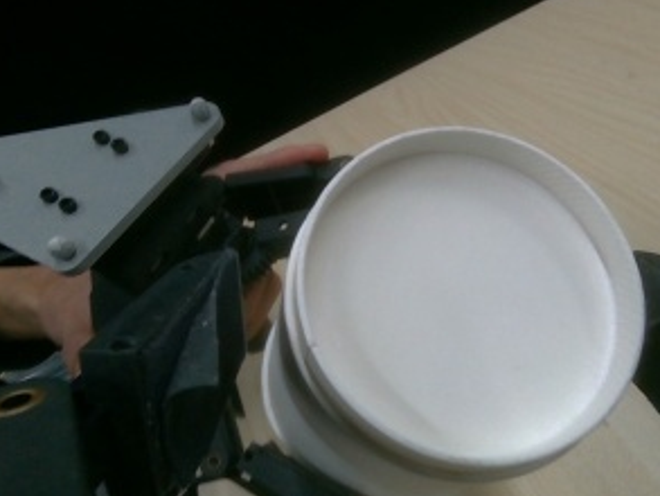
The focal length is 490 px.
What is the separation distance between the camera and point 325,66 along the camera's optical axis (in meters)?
0.682

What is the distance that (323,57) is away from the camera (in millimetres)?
673

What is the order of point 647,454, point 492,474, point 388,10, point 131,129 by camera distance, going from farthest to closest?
1. point 388,10
2. point 647,454
3. point 131,129
4. point 492,474

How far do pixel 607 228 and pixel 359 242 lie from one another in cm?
3.9

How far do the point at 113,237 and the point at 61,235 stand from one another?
1.2 cm

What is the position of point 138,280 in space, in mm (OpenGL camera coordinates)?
(-62, -11, -167)

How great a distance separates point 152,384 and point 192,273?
2.5 centimetres

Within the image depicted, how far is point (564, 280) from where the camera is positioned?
0.237 feet

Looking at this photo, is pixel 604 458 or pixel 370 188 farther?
pixel 604 458

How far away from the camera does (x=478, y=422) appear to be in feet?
0.209

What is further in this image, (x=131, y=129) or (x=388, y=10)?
(x=388, y=10)

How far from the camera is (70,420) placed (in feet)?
0.199

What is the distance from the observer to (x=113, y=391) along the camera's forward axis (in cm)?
6.6

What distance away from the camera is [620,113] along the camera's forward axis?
1.101ft

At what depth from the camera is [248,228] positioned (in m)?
0.194

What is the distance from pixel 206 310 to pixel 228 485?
204 mm

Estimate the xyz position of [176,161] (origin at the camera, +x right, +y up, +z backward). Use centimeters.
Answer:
(-4.2, 2.4, -14.0)

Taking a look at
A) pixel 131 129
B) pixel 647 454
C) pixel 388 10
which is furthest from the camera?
pixel 388 10

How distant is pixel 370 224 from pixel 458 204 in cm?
1.5

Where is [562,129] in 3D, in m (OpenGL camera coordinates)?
(0.173, 0.089, -0.347)

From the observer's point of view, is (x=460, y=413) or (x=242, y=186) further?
(x=242, y=186)

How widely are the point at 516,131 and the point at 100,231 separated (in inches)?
12.63

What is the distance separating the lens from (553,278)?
0.237ft
